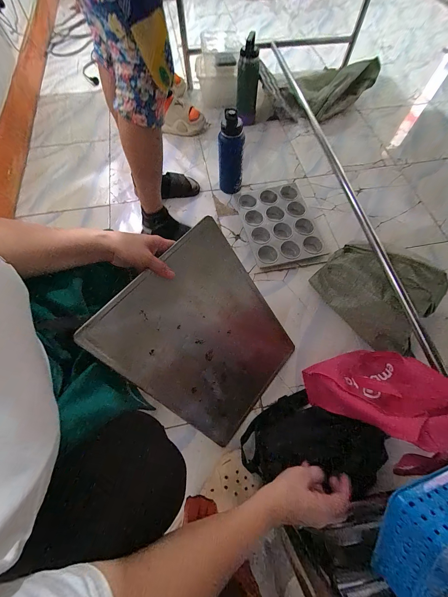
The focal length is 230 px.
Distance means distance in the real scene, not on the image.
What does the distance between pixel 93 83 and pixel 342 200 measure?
1.465m

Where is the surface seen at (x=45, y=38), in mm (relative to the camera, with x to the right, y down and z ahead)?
(-1052, -1536, 1363)

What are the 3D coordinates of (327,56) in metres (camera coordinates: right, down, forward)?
(0.583, -1.362, 1.296)

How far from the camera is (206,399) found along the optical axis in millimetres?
530

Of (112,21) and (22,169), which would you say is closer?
(112,21)

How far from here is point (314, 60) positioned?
1.351 meters

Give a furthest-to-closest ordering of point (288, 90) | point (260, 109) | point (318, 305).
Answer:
point (260, 109)
point (288, 90)
point (318, 305)

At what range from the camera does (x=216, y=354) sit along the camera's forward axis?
0.531 m

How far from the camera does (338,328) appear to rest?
69.6 cm

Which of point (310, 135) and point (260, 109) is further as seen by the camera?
point (260, 109)

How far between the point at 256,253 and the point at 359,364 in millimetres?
455

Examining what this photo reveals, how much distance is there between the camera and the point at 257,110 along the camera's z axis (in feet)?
3.892

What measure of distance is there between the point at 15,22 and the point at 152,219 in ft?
4.522

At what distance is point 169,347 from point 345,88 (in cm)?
137.1

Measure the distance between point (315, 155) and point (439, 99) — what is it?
828 millimetres

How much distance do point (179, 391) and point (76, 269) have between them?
30.6 centimetres

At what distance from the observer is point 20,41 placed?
1103 millimetres

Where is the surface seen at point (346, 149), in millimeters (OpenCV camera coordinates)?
(608, -741, 1150)

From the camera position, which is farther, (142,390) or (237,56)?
(237,56)

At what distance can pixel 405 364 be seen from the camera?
1.719ft

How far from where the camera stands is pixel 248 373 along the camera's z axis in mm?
581

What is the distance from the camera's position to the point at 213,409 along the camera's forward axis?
1.779 ft

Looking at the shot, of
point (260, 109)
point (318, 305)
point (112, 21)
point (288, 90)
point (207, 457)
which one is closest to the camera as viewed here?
point (112, 21)
